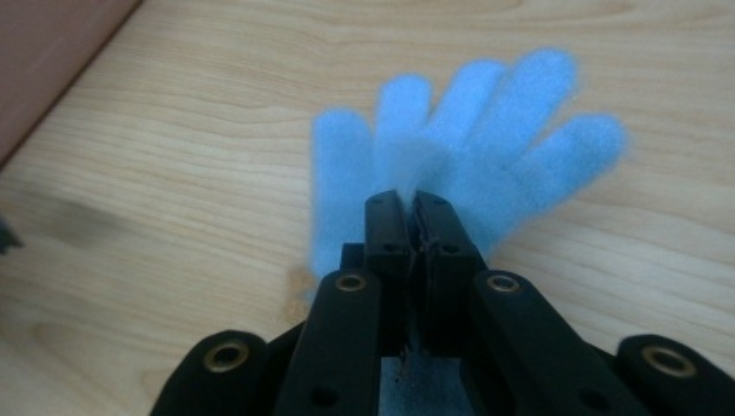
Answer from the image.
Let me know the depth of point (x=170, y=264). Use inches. 6.2 in
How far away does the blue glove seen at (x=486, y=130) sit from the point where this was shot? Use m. 0.155 m
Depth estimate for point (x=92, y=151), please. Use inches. 7.8 in
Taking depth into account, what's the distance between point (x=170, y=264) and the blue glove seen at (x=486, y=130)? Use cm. 14.3 cm
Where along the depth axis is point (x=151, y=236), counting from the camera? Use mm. 166 mm
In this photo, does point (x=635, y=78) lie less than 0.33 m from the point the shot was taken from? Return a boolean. true
